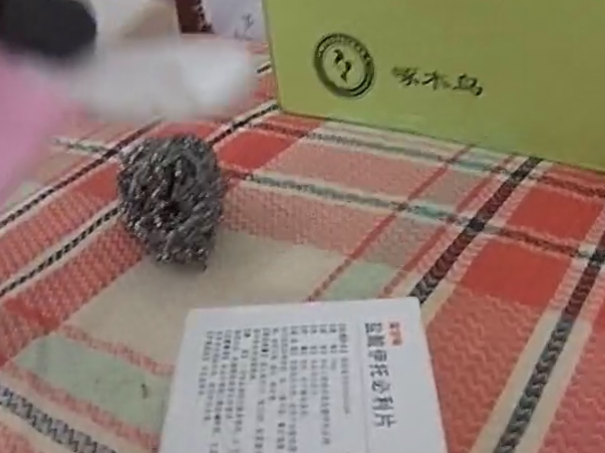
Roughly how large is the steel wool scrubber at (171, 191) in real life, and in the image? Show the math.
Physical size ≈ 5.0 cm
Edges: (171, 136), (171, 263)
Size in the image = 263 − 136 = 127 px
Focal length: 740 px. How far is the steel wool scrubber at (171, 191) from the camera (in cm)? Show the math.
Depth = focal length × physical size / size in the image = 740 × 5.0 / 127 = 29.1 cm
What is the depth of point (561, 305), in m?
0.24
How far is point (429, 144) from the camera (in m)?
0.35
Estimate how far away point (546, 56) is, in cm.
29.2
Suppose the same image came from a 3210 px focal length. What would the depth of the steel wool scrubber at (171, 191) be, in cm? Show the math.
Depth = focal length × physical size / size in the image = 3210 × 5.0 / 127 = 126.4 cm
